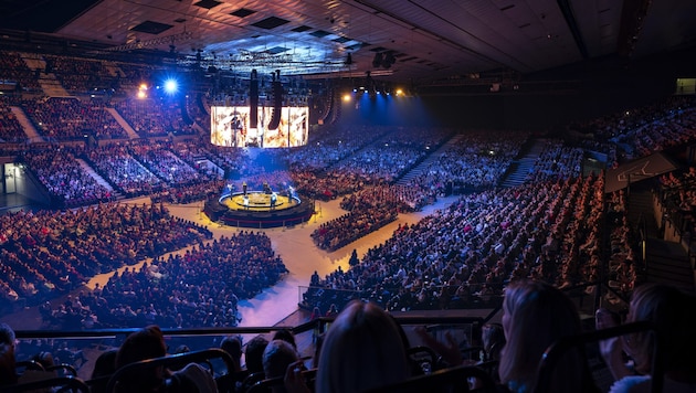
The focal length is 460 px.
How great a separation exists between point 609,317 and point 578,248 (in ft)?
25.5

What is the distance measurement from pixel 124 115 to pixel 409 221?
2253cm

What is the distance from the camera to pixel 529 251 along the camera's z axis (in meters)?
9.66

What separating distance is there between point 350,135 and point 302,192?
15953 mm

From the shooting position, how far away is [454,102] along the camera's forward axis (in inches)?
1406

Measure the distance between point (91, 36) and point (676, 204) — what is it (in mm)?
14554

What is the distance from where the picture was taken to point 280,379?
2350mm

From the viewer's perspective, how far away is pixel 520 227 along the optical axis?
38.7 ft

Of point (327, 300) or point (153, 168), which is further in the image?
point (153, 168)

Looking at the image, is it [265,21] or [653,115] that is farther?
[653,115]

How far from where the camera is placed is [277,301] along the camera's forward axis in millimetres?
11602

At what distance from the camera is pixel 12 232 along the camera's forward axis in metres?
14.0

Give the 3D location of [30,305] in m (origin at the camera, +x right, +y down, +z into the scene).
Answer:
(-7.28, 2.50, 10.66)

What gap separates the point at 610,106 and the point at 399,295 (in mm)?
25396

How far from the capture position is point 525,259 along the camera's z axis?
9.27 m

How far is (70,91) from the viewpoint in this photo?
22141mm

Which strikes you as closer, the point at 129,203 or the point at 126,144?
the point at 129,203

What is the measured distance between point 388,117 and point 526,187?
22908 millimetres

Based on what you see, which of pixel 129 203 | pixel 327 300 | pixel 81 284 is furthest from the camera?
pixel 129 203

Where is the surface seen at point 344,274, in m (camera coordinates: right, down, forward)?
(-0.10, 1.95, 11.61)

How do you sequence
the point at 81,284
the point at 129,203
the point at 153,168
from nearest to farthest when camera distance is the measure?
the point at 81,284, the point at 129,203, the point at 153,168

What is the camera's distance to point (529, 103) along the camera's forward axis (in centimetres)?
3159

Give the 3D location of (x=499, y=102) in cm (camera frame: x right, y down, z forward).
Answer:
(1097, -682, 3356)
